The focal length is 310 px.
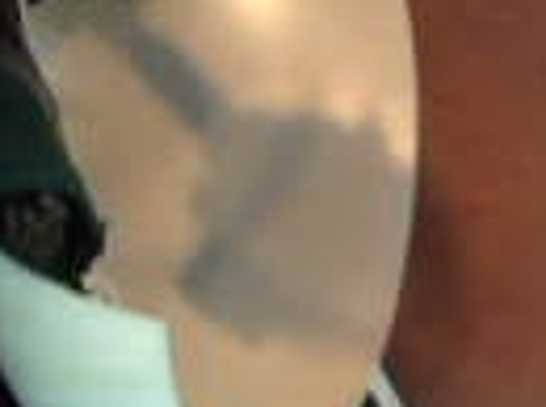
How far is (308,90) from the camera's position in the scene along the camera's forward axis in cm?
24.8

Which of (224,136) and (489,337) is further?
(489,337)

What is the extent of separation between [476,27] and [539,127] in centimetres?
45.8

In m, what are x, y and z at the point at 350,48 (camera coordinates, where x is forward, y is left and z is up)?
(0.237, -0.052, 0.121)

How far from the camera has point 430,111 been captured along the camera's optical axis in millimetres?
917

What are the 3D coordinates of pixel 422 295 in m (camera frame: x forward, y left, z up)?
(0.957, -0.418, -0.308)

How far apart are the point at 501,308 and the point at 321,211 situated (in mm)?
975

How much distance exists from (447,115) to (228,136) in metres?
0.88

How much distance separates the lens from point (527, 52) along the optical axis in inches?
31.02

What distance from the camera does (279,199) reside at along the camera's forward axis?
0.26m

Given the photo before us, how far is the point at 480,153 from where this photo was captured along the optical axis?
2.863 feet

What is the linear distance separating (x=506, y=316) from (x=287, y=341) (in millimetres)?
968

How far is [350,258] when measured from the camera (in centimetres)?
24.3

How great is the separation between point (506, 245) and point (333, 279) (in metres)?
0.91

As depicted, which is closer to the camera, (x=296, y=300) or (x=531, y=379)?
(x=296, y=300)

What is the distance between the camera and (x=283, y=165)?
0.26 m

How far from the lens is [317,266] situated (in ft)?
0.83

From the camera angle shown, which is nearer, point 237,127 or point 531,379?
point 237,127

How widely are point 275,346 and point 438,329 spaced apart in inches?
34.81

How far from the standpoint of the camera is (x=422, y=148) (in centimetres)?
93.4

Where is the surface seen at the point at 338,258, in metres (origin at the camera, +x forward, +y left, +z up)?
(0.246, -0.044, -0.040)
